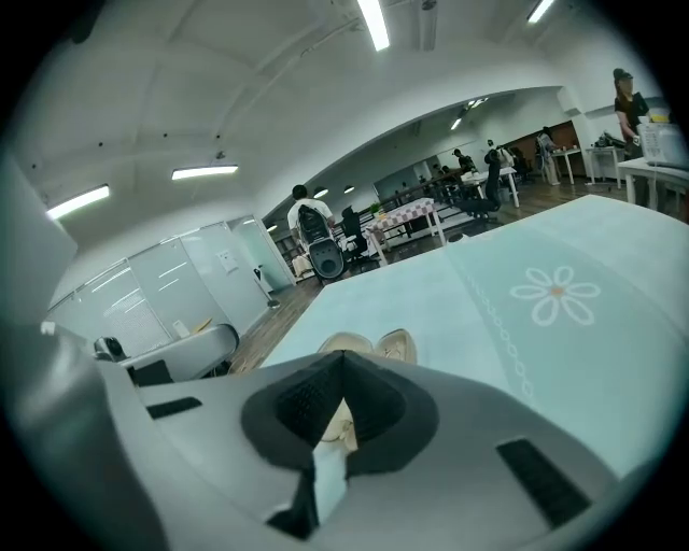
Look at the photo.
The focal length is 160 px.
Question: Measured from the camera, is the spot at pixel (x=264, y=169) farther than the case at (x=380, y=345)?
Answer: Yes

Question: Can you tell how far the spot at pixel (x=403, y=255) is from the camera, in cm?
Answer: 257.9 cm

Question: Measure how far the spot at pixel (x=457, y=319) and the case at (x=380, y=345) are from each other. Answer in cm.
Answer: 13.6 cm

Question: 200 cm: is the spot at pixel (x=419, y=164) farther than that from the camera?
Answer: Yes

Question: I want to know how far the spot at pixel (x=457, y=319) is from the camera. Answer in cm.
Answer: 23.1 cm

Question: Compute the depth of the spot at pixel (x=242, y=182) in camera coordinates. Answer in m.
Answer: 3.655 m

